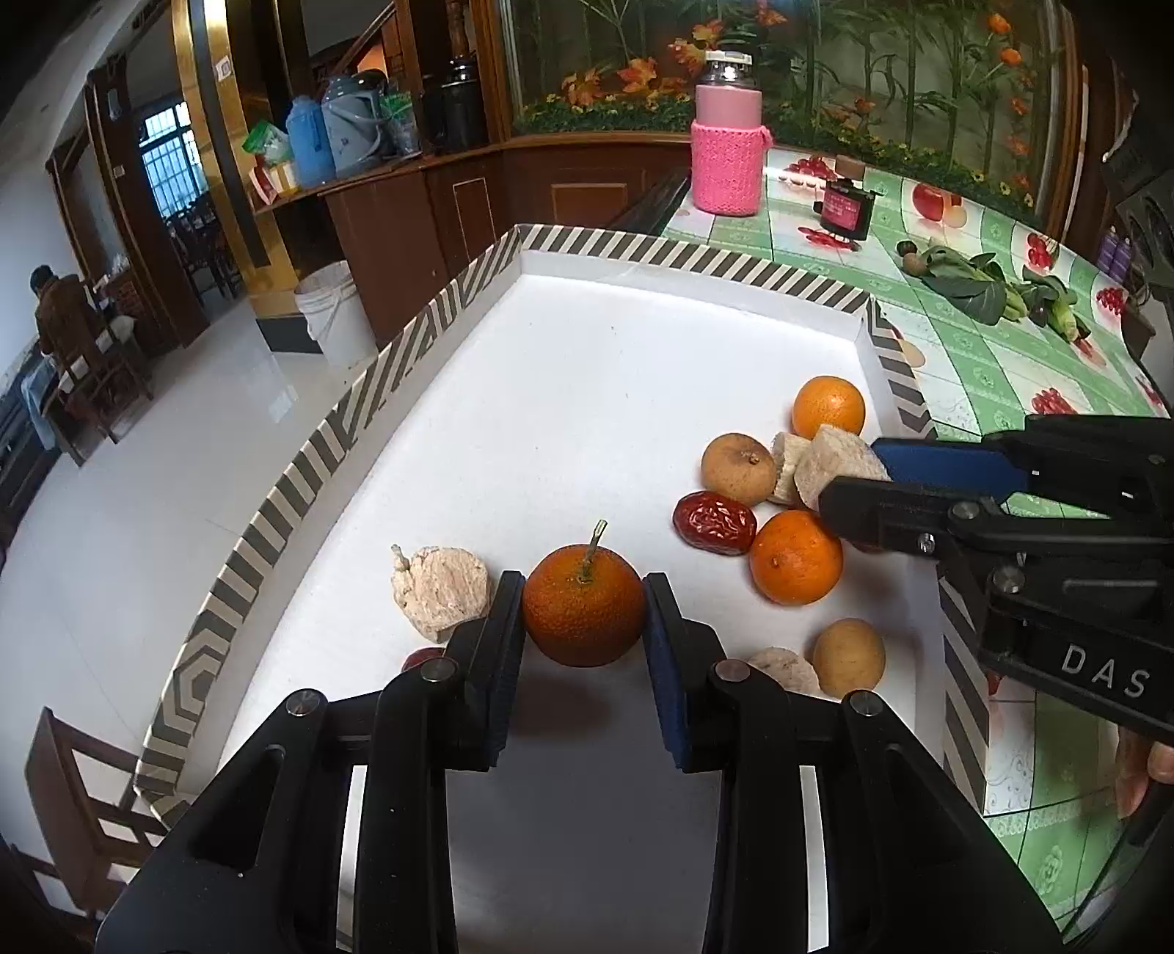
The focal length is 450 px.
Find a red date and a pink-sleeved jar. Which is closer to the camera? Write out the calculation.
Red date: pixel (714, 523), depth ~ 14.1 cm
Pink-sleeved jar: pixel (727, 162), depth ~ 35.1 cm
Compare the depths: 14.1 < 35.1
Answer: red date
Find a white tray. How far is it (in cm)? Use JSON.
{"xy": [588, 368], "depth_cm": 21.1}
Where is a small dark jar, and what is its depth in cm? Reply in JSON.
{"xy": [844, 206], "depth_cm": 34.9}
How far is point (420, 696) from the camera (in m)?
0.070
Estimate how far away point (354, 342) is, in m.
1.559
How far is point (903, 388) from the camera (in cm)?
17.0
